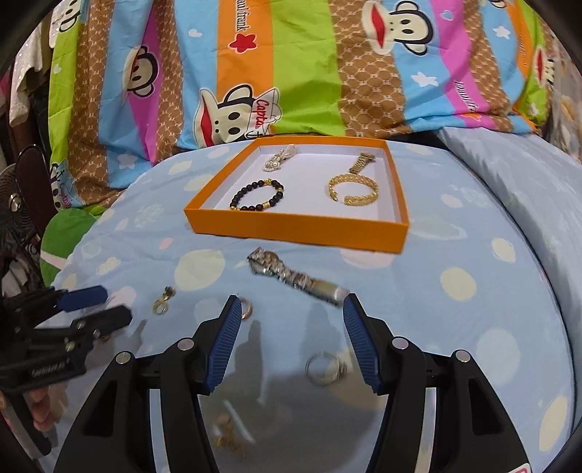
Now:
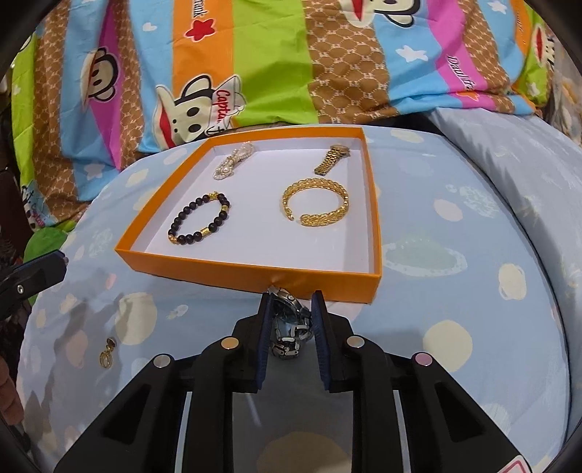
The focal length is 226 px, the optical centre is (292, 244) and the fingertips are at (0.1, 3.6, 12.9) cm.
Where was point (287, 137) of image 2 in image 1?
[324, 144]
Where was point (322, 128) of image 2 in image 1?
[353, 138]
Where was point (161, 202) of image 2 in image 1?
[221, 181]
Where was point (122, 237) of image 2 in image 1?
[190, 201]
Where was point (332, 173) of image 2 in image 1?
[362, 172]
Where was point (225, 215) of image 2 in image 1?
[281, 195]
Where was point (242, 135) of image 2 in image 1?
[285, 138]
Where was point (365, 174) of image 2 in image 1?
[389, 173]
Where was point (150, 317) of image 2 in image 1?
[216, 267]
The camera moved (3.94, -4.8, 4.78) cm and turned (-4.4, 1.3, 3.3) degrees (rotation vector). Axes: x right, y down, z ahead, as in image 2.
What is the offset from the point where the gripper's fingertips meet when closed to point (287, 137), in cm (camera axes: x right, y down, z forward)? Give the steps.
In image 1: (324, 144)
Lens distortion: too large to triangulate
Depth by eye ≈ 26.5 cm
Right of the camera ≈ -0.6 cm
Down from the camera ≈ -13.7 cm
Offset = (right, down, depth) − fingertips = (-0.6, -13.7, 26.5) − (0.1, 3.6, 12.9) = (-0.7, -17.3, 13.6) cm
Between the fingers? no
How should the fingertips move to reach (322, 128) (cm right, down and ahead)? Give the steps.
In image 1: (353, 138)
Lens distortion: too large to triangulate
Depth by eye ≈ 25.1 cm
Right of the camera ≈ 3.7 cm
Down from the camera ≈ -14.4 cm
Offset = (right, down, depth) − fingertips = (3.7, -14.4, 25.1) − (0.1, 3.6, 12.9) = (3.6, -18.0, 12.2) cm
Between the fingers? no
